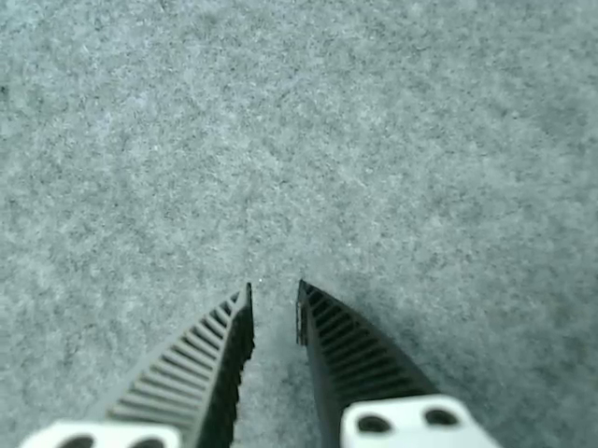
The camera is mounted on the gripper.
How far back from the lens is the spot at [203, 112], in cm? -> 18.9 cm
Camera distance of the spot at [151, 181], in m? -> 0.184 m
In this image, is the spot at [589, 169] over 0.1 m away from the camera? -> yep
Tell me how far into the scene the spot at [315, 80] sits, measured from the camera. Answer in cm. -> 18.9 cm
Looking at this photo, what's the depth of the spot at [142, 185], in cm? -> 18.3 cm
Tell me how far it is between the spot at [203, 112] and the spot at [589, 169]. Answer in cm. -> 16.2 cm
